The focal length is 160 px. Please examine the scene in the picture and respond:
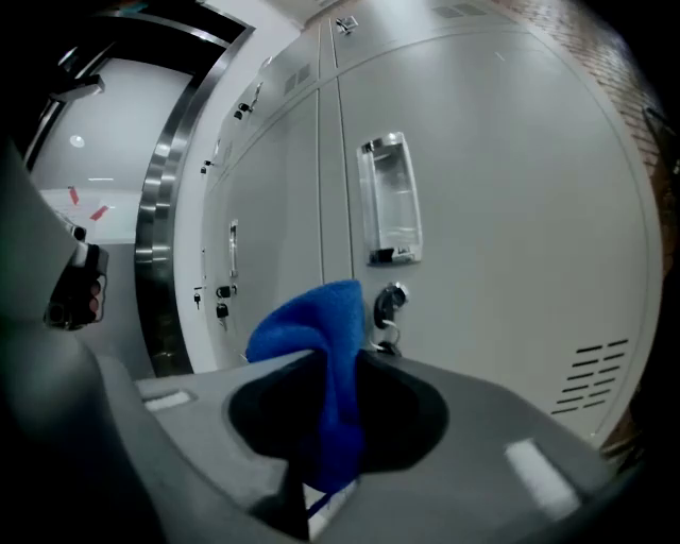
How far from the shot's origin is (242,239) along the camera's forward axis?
25.7 centimetres

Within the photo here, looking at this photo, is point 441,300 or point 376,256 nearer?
point 441,300

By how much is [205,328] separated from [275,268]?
1.703 ft

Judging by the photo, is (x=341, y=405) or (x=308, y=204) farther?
(x=308, y=204)

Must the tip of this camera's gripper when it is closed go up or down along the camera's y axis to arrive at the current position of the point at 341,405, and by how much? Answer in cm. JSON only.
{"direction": "down", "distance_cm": 4.1}

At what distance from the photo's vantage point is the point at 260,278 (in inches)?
8.90

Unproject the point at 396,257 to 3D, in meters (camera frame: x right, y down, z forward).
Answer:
(0.044, -0.010, 0.121)

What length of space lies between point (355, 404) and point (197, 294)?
62.0 centimetres

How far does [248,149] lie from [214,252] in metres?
0.275

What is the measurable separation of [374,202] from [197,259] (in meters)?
0.655

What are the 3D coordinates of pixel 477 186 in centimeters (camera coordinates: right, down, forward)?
(9.4, -5.8, 8.2)

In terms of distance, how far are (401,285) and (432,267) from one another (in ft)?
0.090

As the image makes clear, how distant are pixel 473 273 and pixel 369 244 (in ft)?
0.267

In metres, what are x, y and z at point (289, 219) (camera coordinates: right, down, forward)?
(-0.062, -0.062, 0.184)

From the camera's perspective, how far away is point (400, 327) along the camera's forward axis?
0.390ft

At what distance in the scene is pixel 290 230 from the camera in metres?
0.184

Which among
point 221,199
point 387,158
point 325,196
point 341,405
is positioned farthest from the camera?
point 221,199

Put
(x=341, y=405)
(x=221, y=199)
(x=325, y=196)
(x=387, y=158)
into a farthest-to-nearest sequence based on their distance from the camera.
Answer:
(x=221, y=199), (x=325, y=196), (x=387, y=158), (x=341, y=405)

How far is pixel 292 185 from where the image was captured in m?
0.179

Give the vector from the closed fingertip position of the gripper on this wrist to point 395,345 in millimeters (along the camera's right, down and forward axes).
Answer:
(53, 9, 16)

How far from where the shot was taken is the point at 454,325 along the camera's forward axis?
0.097 metres

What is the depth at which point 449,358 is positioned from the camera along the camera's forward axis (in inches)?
3.83

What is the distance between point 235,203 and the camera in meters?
0.281

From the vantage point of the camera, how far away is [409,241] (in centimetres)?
11.4

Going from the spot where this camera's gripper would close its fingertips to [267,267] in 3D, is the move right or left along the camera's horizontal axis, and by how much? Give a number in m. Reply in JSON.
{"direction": "left", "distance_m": 0.097}

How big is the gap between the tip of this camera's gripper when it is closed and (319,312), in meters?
0.025
